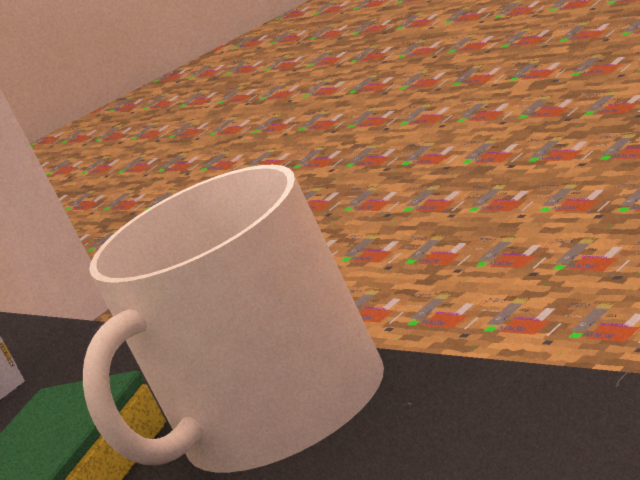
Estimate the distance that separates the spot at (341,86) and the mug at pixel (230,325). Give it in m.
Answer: 2.94 meters
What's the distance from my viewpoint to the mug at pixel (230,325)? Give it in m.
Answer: 0.66 meters
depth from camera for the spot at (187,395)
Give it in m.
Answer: 0.68 meters
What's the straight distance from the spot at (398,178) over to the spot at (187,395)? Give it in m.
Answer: 2.29 meters
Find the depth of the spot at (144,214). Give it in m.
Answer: 0.72 meters
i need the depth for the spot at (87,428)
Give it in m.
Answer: 0.71 meters
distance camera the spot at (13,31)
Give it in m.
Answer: 4.19 meters
